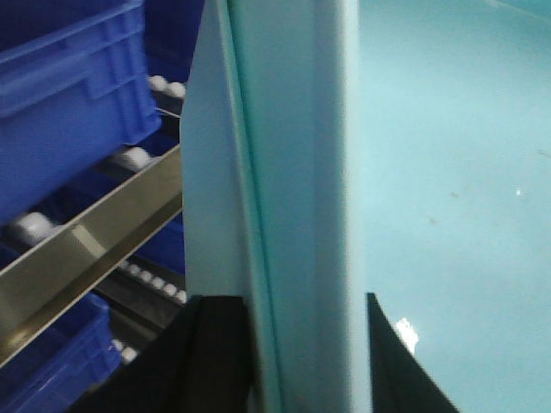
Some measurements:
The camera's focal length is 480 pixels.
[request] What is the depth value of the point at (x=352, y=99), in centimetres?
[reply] ~7.8 centimeters.
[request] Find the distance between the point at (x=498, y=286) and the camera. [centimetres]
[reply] ~19.5 centimeters.
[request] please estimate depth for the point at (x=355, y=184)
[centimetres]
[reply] ~7.8 centimeters.
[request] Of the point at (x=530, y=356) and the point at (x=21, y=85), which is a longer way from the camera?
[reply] The point at (x=21, y=85).
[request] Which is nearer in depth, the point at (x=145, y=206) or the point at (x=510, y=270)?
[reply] The point at (x=510, y=270).
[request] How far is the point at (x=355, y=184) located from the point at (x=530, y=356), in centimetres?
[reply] ~15.2 centimeters.
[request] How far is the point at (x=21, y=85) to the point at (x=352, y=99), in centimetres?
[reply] ~42.4 centimeters.
